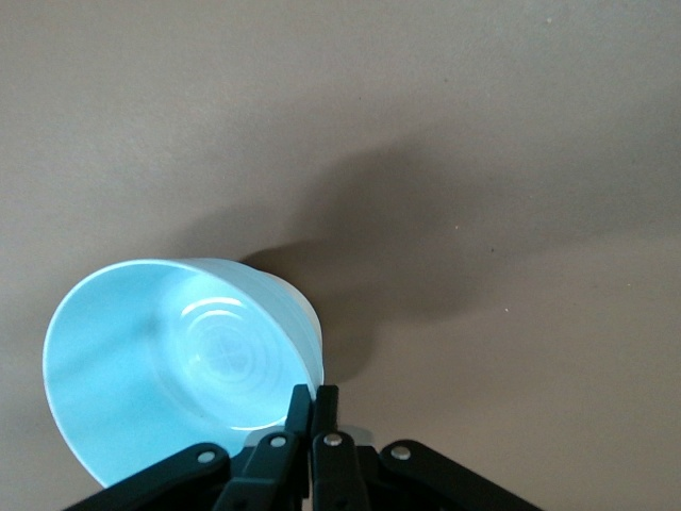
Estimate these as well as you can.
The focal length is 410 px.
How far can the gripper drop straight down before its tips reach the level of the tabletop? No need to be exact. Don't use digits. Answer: One hundred eighteen millimetres.
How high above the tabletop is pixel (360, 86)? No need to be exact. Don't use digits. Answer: Zero millimetres.
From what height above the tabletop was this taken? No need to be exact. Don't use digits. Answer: Two hundred thirty-six millimetres.
